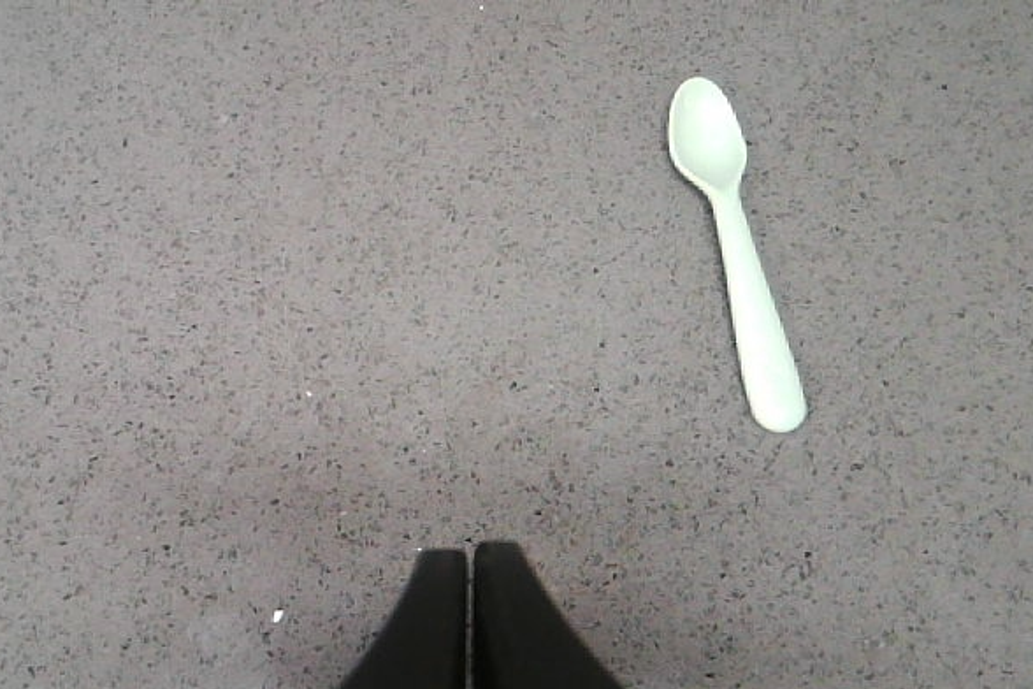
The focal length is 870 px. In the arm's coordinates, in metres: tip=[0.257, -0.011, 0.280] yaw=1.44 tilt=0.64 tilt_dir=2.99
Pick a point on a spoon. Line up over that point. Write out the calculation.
Spoon: at (705, 136)
Where the gripper would land: (444, 614)
Offset right in the image ~ 0.108 m
Offset up in the image ~ 0.198 m
Image right, in the arm's axes = (cos(yaw), sin(yaw)) = (cos(1.44), sin(1.44)) = (0.130, 0.991)
Image up, in the arm's axes = (-sin(yaw), cos(yaw)) = (-0.991, 0.130)
Move = offset right * image right + offset up * image up = 0.108 * (0.130, 0.991) + 0.198 * (-0.991, 0.130) = (-0.182, 0.133) m
Target = tip + move = (0.257, -0.011) + (-0.182, 0.133) = (0.075, 0.122) m
Distance to move = sqrt((-0.182)**2 + 0.133**2) = 0.225 m
Lined up already (within 0.02 m)? 0.225 >= 0.02, so no
